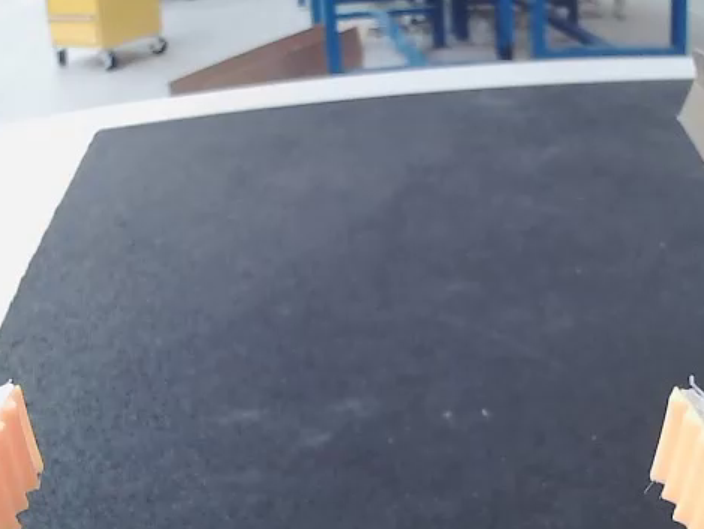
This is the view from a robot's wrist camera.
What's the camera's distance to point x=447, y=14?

Approximately 433.2 centimetres.

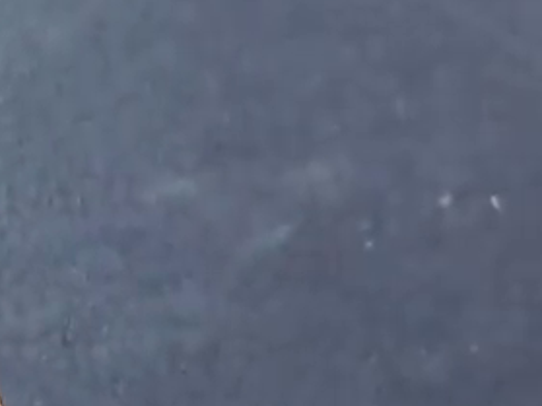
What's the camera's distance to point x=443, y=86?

Approximately 45.5 centimetres.

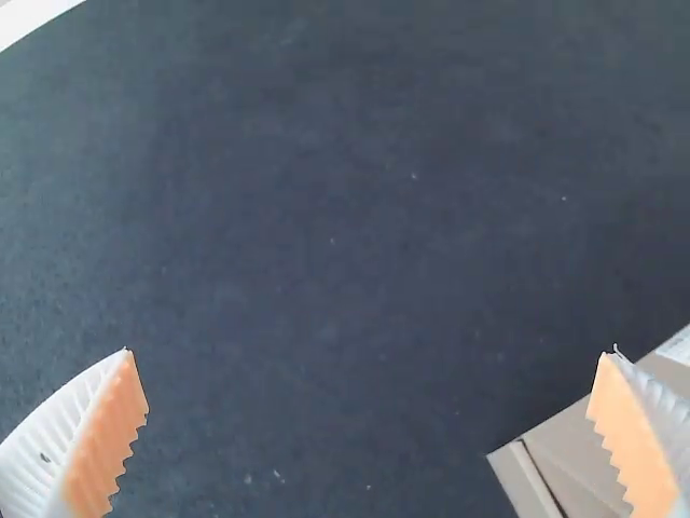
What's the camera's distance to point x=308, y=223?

Approximately 45.2 centimetres.

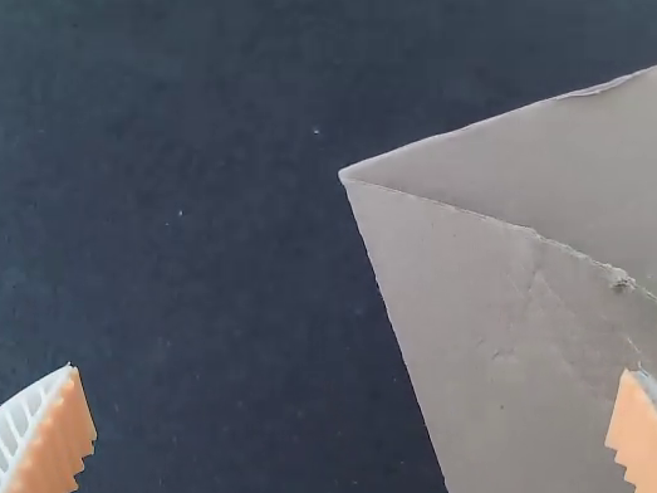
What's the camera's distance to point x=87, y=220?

Approximately 32.2 centimetres.

